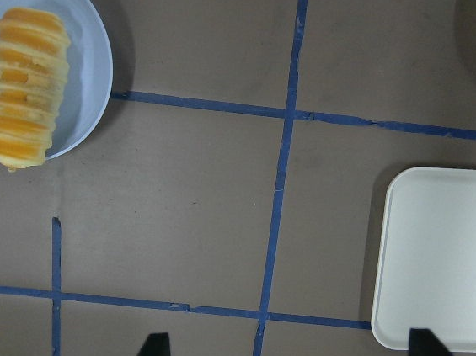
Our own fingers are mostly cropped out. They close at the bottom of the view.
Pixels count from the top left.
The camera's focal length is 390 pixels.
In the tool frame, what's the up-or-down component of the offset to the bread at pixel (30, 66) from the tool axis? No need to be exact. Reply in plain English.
The bread at pixel (30, 66) is 6 in up.

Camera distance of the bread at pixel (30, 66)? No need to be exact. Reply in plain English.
14 in.

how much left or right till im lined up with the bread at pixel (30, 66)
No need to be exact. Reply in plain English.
It comes to 9 in to the left.

